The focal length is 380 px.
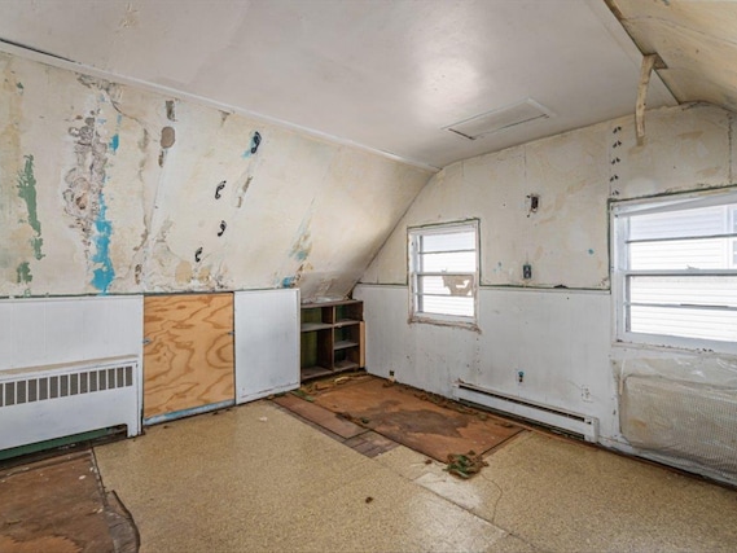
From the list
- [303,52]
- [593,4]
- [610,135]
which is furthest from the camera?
[610,135]

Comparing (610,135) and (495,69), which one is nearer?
(495,69)

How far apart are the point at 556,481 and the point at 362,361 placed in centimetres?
282

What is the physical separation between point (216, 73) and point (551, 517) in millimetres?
3043

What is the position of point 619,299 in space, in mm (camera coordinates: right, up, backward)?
(1863, -173, -2867)

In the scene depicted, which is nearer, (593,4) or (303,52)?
(593,4)

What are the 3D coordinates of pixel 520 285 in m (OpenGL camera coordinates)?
(1.35, -0.08, -3.43)

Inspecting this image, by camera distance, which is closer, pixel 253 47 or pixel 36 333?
pixel 253 47

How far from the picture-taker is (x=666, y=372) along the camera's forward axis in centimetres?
263

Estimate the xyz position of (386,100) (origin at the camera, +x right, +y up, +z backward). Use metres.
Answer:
(0.12, 1.15, -2.49)

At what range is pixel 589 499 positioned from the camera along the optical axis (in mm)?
2251

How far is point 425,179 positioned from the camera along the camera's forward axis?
4.15 metres

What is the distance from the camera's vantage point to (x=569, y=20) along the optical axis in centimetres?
173

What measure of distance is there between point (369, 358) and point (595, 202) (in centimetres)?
306

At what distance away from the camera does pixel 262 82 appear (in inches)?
87.7

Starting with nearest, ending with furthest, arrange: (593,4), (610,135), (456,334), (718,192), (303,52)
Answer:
(593,4), (303,52), (718,192), (610,135), (456,334)

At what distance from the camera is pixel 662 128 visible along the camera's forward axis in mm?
2663

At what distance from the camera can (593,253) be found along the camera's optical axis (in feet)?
9.75

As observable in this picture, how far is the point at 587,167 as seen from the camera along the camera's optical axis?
3006 mm

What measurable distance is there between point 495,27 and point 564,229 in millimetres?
1855

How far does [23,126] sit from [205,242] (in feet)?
4.58

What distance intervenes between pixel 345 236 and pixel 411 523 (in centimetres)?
285

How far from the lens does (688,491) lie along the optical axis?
7.65 feet
